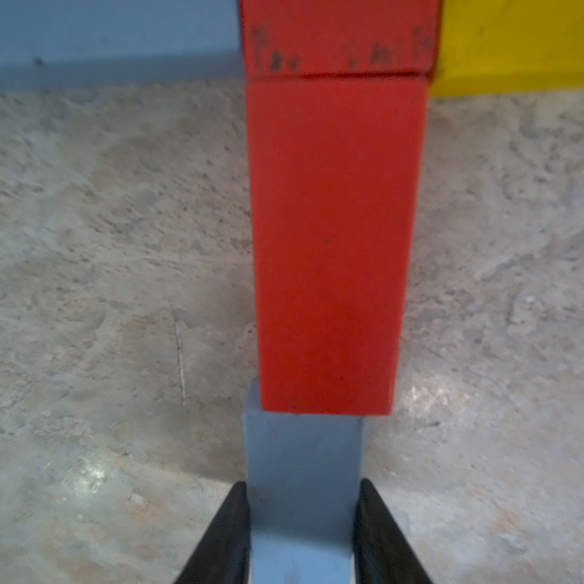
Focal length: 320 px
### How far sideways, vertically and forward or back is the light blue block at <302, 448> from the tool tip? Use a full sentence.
The end effector reaches the light blue block at <302, 448> with its fingertips after moving 0.0 cm to the left, 2.5 cm up and 0.8 cm back.

